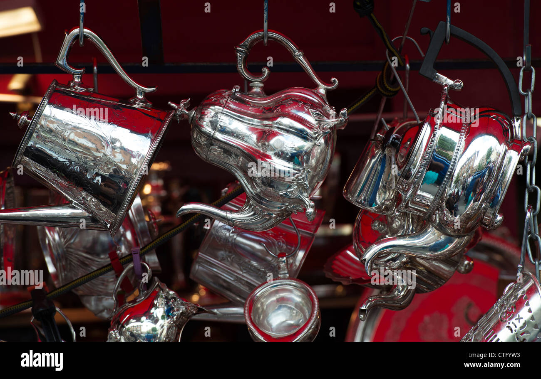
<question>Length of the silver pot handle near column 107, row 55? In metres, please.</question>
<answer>0.105 m</answer>
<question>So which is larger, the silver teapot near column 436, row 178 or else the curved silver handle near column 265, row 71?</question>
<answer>the silver teapot</answer>
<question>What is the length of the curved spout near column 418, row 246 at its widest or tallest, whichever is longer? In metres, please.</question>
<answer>0.106 m</answer>
